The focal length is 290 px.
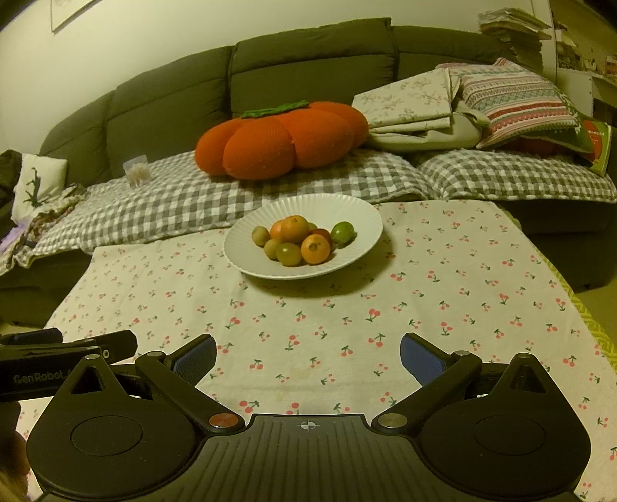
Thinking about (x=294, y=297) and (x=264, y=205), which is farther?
(x=264, y=205)

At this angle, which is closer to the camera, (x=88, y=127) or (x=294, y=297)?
(x=294, y=297)

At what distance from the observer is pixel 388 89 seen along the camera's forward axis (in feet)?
2.154

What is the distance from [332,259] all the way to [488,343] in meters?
0.200

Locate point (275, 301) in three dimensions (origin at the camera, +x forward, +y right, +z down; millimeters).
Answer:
(321, -38, 39)

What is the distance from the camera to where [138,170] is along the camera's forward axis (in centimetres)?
63.1

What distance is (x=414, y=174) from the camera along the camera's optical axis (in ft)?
1.602

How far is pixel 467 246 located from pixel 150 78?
1.237 meters

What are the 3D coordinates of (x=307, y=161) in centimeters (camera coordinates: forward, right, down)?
(46.6, -0.4, -17.8)

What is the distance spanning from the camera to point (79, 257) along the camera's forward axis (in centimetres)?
52.8

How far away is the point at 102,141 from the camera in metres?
0.905

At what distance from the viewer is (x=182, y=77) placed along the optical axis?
2.739ft

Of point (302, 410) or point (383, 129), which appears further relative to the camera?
point (383, 129)

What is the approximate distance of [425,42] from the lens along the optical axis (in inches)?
28.28

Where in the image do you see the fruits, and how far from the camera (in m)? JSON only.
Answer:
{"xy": [298, 239], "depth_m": 0.355}

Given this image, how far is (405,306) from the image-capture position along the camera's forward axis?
28.7 centimetres

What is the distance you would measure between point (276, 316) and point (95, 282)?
1.232 ft

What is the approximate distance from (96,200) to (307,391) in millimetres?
903
